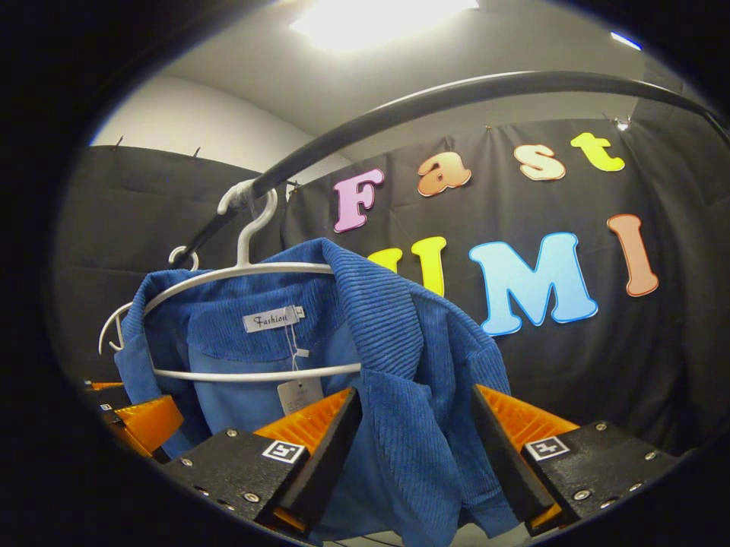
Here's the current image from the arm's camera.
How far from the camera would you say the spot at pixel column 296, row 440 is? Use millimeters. 79 millimeters.
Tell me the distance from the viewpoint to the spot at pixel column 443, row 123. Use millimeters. 1951 millimeters.
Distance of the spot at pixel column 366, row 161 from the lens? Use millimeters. 1093 millimeters.
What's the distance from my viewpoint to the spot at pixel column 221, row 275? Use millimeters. 179 millimeters.
